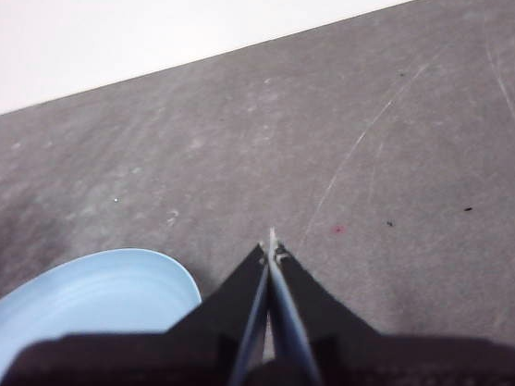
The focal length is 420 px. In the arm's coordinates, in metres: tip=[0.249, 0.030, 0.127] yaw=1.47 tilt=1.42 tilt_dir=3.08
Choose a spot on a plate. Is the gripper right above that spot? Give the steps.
Plate: at (79, 314)
Going straight down, the gripper lands: below the picture
Error right in the picture ≈ -0.175 m
Error up in the picture ≈ 0.114 m
Picture right, in the arm's axes = (cos(yaw), sin(yaw)) = (cos(1.47), sin(1.47)) = (0.101, 0.995)
Picture up, in the arm's axes = (-sin(yaw), cos(yaw)) = (-0.995, 0.101)
Move = error right · picture right + error up · picture up = -0.175 · (0.101, 0.995) + 0.114 · (-0.995, 0.101) = (-0.131, -0.163) m
Goal = tip + move = (0.249, 0.030) + (-0.131, -0.163) = (0.118, -0.133) m
Length of the move = √((-0.131)² + (-0.163)²) = 0.209 m
Lined up (within 0.02 m)? 0.209 ≥ 0.02, so no
